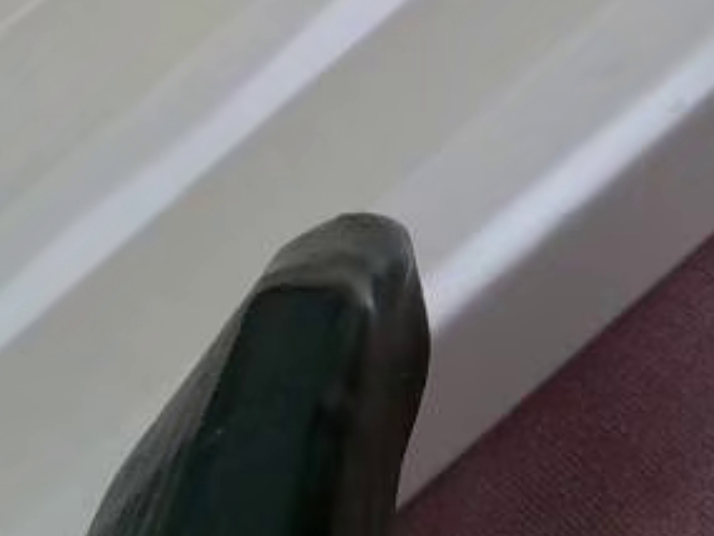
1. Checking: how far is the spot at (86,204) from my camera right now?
18.8 cm
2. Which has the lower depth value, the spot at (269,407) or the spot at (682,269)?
the spot at (269,407)
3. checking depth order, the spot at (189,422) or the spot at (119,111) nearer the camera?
the spot at (189,422)
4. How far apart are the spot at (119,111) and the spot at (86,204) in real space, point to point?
1.8 cm
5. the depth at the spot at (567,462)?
13.9 cm
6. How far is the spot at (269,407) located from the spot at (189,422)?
0.5 cm
